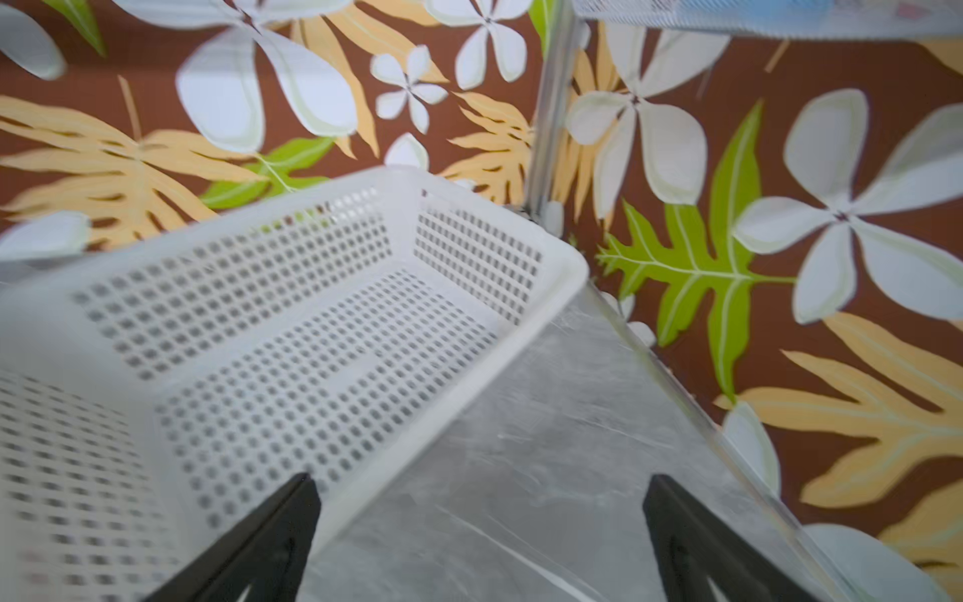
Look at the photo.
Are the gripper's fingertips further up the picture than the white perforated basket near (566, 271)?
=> No.
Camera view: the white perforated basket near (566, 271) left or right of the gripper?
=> Confirmed: right.
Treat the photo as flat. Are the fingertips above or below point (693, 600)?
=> The fingertips appear above point (693, 600) in the photo.
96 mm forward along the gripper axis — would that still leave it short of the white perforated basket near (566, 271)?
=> Yes
